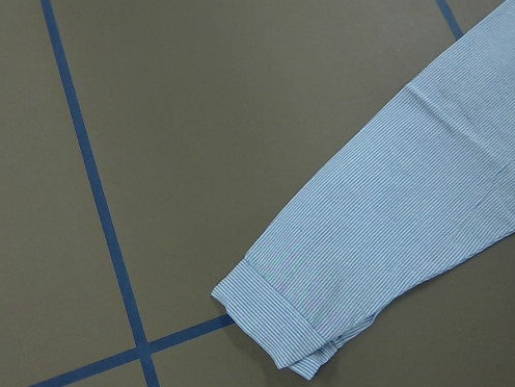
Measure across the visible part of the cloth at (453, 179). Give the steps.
Actual size ~ 17.1 cm
Edges: (390, 102), (502, 238)
Size in pixels = sqrt((502 - 390)**2 + (238 - 102)**2) = 176 px
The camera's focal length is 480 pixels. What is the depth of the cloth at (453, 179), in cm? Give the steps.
Depth = focal length * actual size / size in pixels = 480 * 17.1 / 176 = 46.6 cm
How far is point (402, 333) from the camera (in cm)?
43.3
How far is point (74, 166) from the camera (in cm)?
46.1
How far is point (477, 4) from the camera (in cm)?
52.4
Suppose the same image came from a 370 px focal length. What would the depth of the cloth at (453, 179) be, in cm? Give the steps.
Depth = focal length * actual size / size in pixels = 370 * 17.1 / 176 = 35.9 cm
